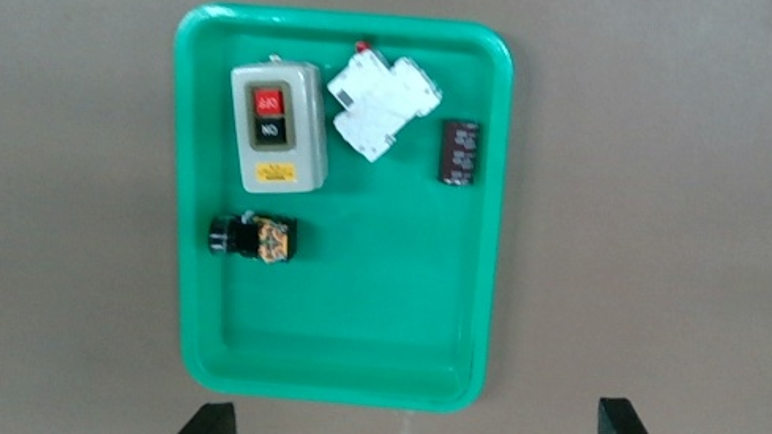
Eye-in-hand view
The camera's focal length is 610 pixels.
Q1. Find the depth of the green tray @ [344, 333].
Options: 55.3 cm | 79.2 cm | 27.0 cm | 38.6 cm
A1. 55.3 cm

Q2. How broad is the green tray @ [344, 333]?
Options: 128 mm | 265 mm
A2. 265 mm

